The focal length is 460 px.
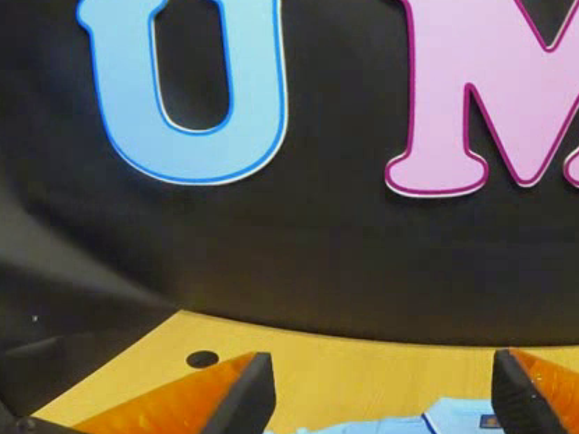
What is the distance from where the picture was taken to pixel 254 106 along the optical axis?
506 millimetres

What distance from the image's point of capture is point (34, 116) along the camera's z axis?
2.172 feet

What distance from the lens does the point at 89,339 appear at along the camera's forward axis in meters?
0.849

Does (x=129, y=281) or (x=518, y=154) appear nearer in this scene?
(x=518, y=154)

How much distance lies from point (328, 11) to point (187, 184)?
321 mm

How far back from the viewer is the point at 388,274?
594 mm

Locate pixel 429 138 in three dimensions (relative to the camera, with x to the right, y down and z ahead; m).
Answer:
(0.153, -0.097, 0.468)

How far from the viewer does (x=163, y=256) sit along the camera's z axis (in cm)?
71.7

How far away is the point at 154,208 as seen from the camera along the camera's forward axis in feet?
2.161

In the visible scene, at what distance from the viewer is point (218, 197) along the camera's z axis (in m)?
0.606

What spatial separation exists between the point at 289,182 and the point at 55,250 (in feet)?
1.755

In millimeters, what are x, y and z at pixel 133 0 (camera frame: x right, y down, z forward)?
(-221, -304, 496)

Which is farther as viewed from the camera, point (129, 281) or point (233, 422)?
point (129, 281)

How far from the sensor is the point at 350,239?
0.578 m

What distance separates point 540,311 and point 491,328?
3.15 inches

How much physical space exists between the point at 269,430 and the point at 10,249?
0.637 m

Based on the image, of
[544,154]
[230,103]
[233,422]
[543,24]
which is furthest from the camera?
[230,103]

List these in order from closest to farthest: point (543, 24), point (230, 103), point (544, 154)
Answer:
point (543, 24) < point (544, 154) < point (230, 103)

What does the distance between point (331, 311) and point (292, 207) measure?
21.6 cm

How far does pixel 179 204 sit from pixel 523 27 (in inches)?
20.47

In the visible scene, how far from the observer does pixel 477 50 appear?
0.405 m

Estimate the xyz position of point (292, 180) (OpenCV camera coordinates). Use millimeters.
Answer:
(3, -51, 555)

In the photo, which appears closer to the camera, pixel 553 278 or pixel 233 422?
pixel 233 422
